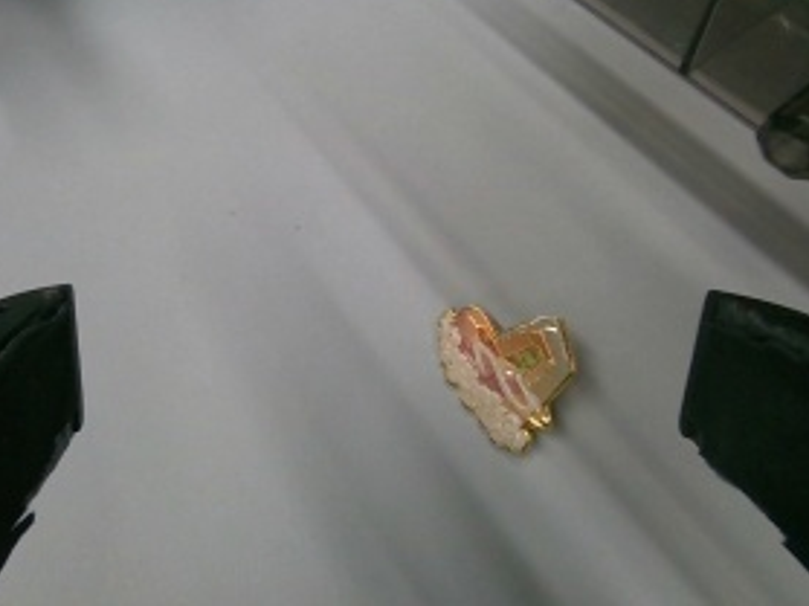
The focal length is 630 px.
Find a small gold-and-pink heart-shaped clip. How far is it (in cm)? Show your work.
Pixel: (508, 366)
Opposite edges: (444, 371), (561, 388)
Size in pixels = √((561 − 444)² + (388 − 371)²) = 118 px
True size ≈ 2.8 cm
Distance = focal length × true size / size in pixels = 630 × 2.8 / 118 = 14.9 cm
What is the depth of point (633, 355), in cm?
15.4
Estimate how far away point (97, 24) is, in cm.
24.8
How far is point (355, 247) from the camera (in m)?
0.183
